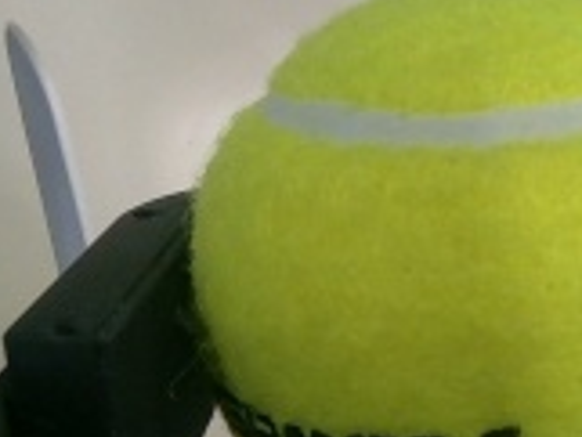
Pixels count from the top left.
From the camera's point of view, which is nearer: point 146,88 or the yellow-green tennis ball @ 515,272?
The yellow-green tennis ball @ 515,272

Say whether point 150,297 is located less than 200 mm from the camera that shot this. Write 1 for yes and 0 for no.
1

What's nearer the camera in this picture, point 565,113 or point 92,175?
Point 565,113

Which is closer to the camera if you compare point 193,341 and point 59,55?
Point 193,341

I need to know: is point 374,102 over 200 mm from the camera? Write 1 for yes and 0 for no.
0

